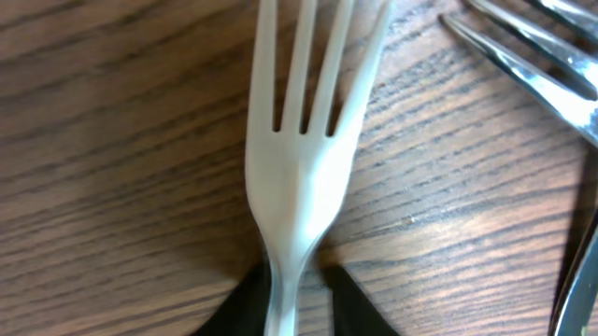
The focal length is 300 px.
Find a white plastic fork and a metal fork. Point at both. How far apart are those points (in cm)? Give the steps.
White plastic fork: at (297, 163), depth ≈ 7.8 cm
Metal fork: at (572, 102), depth ≈ 7.3 cm
Difference across the image ≈ 6.9 cm
Depth difference = 7.8 - 7.3 = 0.5 cm
Total distance = √(difference across the image² + depth difference²) = √(6.9² + 0.5²) = 6.9 cm
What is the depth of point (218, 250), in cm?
9.1
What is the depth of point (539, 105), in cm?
7.5
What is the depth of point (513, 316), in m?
0.107
